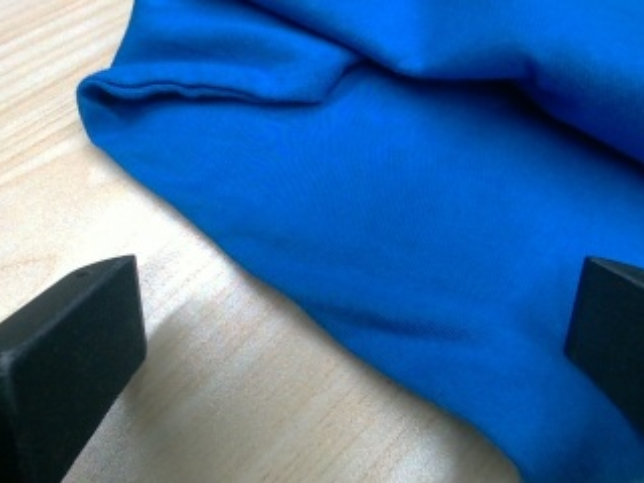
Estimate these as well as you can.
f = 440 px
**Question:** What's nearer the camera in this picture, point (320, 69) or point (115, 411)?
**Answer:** Point (115, 411) is closer.

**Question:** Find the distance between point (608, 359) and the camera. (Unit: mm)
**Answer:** 78 mm, roughly.

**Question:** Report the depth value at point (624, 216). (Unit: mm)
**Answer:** 100 mm or so.

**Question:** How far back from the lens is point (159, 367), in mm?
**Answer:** 95 mm.

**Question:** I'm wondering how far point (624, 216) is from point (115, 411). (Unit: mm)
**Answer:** About 120 mm.

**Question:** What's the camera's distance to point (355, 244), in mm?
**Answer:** Approximately 95 mm.

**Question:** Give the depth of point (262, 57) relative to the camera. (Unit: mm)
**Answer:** It's roughly 115 mm from the lens.

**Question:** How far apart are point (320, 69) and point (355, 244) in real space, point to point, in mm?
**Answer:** 49 mm or so.

